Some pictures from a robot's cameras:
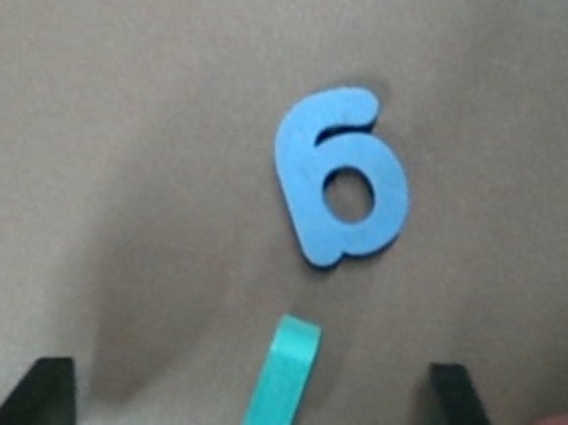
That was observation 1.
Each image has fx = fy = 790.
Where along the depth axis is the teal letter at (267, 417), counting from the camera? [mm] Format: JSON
{"estimate_mm": 143}

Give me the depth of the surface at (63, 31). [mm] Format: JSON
{"estimate_mm": 162}

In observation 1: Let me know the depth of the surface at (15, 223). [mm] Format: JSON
{"estimate_mm": 166}

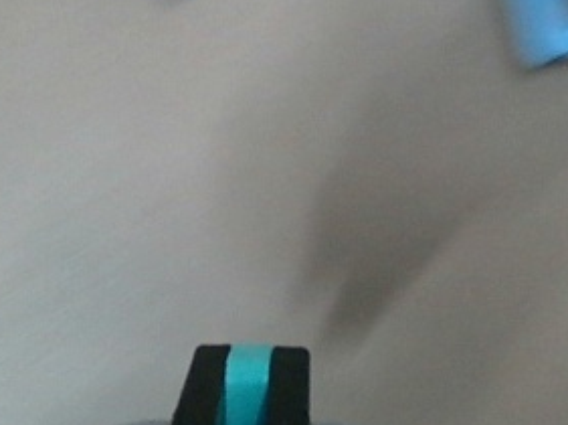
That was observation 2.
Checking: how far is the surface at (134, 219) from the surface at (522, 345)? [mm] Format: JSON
{"estimate_mm": 98}

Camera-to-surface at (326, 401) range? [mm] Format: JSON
{"estimate_mm": 200}

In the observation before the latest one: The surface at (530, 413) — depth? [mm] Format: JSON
{"estimate_mm": 161}

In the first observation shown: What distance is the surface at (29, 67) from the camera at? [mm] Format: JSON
{"estimate_mm": 163}

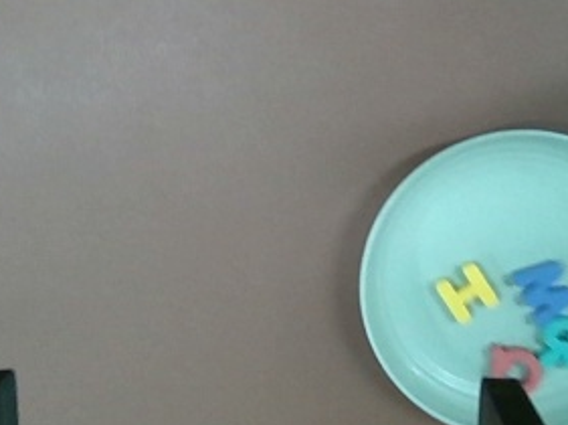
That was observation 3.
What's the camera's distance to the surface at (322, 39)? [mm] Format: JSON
{"estimate_mm": 494}

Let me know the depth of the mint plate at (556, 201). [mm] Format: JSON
{"estimate_mm": 500}

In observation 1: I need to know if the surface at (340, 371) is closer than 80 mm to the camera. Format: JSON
{"estimate": false}

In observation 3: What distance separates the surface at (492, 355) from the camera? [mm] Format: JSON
{"estimate_mm": 523}

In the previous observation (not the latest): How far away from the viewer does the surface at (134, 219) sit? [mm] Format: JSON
{"estimate_mm": 193}

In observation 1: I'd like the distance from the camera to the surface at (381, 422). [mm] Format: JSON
{"estimate_mm": 163}

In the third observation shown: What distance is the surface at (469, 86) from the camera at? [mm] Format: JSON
{"estimate_mm": 493}

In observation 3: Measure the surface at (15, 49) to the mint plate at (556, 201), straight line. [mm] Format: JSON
{"estimate_mm": 366}

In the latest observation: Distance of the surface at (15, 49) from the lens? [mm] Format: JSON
{"estimate_mm": 510}

